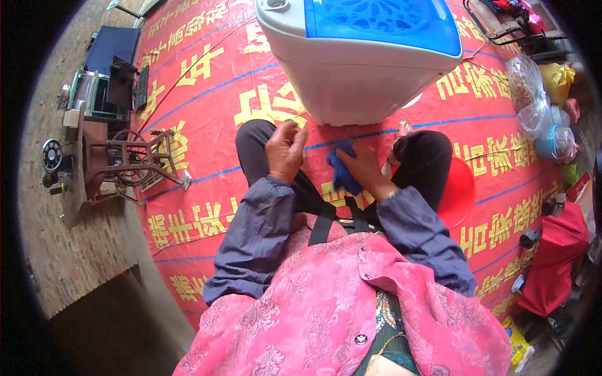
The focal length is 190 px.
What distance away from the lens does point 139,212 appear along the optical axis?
1152 mm

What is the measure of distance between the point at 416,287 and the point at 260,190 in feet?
0.934

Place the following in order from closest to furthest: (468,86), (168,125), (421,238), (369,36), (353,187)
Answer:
(369,36)
(421,238)
(353,187)
(468,86)
(168,125)

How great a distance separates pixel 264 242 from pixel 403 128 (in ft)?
2.786

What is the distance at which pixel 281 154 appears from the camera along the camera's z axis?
0.343 meters

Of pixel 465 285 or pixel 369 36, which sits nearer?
pixel 465 285

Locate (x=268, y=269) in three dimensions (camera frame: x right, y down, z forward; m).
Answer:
(-0.085, 0.149, 0.339)

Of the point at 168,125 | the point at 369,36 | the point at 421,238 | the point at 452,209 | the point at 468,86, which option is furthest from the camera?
the point at 168,125

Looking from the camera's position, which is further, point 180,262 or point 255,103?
point 180,262

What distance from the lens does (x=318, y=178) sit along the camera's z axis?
0.969m

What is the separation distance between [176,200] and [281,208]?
1144mm

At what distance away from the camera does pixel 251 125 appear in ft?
1.526

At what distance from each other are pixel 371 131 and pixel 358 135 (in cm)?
7.3

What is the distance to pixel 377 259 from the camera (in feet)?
0.760

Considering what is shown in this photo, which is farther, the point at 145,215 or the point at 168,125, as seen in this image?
the point at 145,215

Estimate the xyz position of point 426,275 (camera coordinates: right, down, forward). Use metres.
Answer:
(0.138, 0.103, 0.190)

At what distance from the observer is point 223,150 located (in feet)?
3.269

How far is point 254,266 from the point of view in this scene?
31.3 cm

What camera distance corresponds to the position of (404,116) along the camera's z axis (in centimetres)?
88.8

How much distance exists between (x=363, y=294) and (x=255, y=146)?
399mm

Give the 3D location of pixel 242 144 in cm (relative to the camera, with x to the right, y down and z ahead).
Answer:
(-18.3, -11.8, 46.9)

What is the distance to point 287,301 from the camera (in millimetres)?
196

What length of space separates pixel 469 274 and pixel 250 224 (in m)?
0.379
